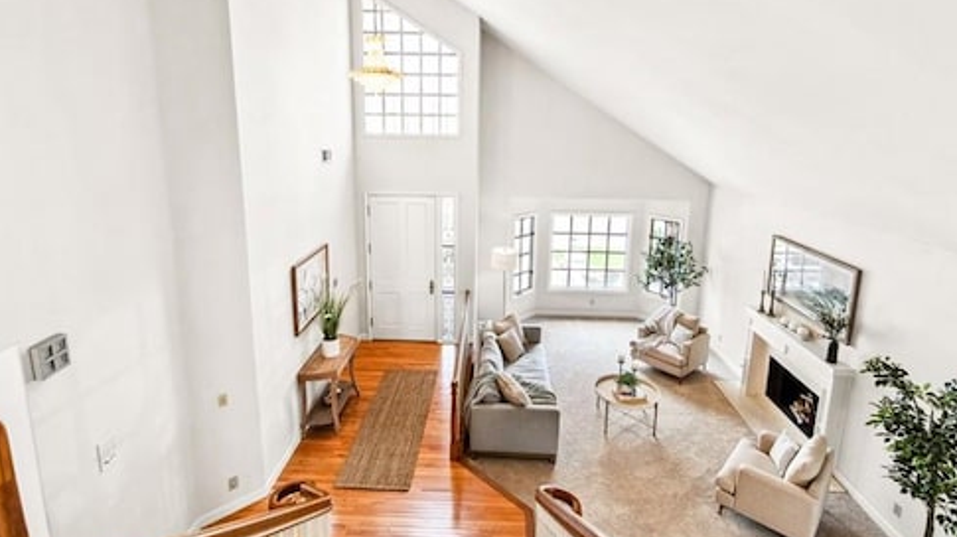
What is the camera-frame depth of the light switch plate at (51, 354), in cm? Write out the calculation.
Opposite edges: (49, 336), (48, 378)
True span across the line of sight: about 21.7 cm
Span in pixels = sqrt((49 - 48)^2 + (378 - 336)^2) = 42 px
Focal length: about 550 px
Distance = focal length * true span / span in pixels = 550 * 21.7 / 42 = 284.2 cm
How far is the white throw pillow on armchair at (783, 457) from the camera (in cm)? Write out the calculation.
Opposite edges: (793, 441), (776, 473)
True span across the line of sight: about 32.3 cm
Span in pixels = sqrt((793 - 776)^2 + (473 - 441)^2) = 36 px
Distance = focal length * true span / span in pixels = 550 * 32.3 / 36 = 493.5 cm
